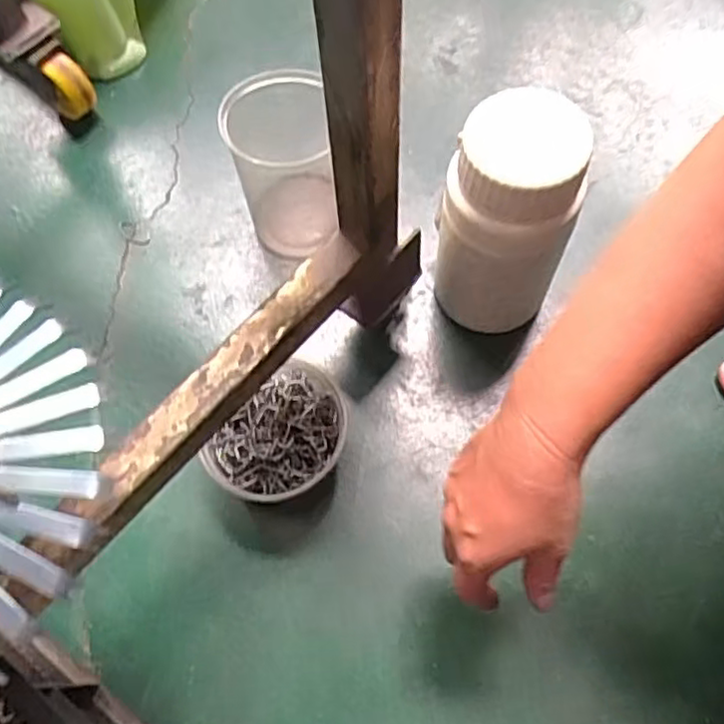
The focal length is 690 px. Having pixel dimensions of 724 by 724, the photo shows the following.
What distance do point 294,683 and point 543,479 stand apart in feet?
0.924

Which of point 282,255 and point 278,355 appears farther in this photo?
point 282,255

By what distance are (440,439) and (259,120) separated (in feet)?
1.017

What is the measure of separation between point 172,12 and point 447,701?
0.711 m

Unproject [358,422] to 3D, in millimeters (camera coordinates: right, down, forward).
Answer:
(-3, 51, 584)

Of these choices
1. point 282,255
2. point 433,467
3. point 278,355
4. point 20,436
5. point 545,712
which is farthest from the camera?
point 282,255

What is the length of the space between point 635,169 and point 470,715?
1.681ft

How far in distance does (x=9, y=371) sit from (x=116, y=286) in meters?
0.362

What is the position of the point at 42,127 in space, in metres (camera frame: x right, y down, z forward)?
(-0.338, -0.248, 0.715)

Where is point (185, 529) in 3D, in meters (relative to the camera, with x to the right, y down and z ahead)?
(-0.140, 0.133, 0.543)

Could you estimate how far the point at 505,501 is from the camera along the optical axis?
0.349 metres

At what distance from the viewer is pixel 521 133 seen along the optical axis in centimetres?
45.2

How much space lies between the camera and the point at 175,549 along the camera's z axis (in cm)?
54.0

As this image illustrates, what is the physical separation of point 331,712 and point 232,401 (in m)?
0.248

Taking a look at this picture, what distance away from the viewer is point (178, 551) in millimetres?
540

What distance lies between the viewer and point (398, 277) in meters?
0.513

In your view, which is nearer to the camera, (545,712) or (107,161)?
(545,712)

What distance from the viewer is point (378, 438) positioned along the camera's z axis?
22.78 inches

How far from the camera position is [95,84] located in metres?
0.706

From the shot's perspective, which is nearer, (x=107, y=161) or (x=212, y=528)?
(x=212, y=528)

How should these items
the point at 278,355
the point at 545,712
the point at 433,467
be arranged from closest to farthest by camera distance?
the point at 278,355
the point at 545,712
the point at 433,467

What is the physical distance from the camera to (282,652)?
513mm

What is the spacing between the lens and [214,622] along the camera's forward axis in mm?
523
